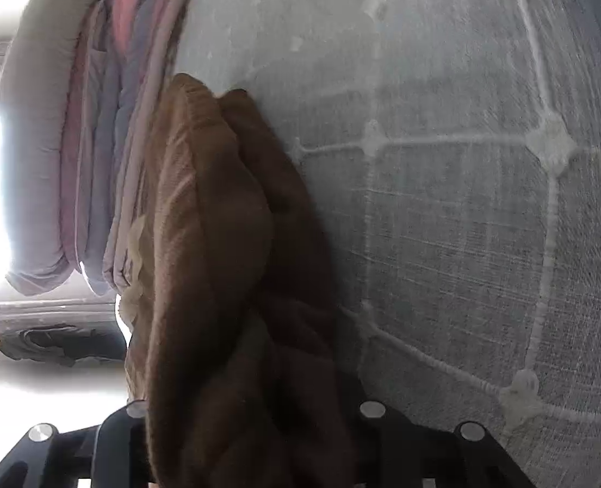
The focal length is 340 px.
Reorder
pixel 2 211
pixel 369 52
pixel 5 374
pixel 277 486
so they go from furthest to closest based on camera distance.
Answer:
pixel 5 374 > pixel 2 211 > pixel 369 52 > pixel 277 486

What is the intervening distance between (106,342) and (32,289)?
1626mm

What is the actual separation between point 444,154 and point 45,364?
2694 millimetres

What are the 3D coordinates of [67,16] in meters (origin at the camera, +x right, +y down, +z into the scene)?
(-0.440, -0.475, 0.431)

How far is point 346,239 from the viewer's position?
13.0cm

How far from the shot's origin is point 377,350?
0.370ft

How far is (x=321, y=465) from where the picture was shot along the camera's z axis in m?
0.067

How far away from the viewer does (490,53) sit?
0.075m

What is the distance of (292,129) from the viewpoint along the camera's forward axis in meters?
0.166

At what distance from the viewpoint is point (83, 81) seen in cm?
53.1

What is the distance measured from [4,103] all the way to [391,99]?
0.762m

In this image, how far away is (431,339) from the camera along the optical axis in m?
0.093

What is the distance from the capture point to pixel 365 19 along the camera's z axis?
117 millimetres

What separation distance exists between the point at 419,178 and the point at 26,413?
225.9 cm

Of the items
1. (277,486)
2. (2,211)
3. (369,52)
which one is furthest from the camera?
(2,211)

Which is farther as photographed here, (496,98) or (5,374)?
(5,374)

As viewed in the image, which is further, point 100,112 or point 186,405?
point 100,112

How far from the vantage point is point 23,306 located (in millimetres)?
1734

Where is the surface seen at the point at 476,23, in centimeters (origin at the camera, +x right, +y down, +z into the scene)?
(5.6, -6.8, 7.6)

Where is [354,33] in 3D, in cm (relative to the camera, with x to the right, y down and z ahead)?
(2.6, -9.1, 12.3)

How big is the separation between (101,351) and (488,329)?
254.0 centimetres

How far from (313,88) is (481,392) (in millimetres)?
143

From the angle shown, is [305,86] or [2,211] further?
[2,211]
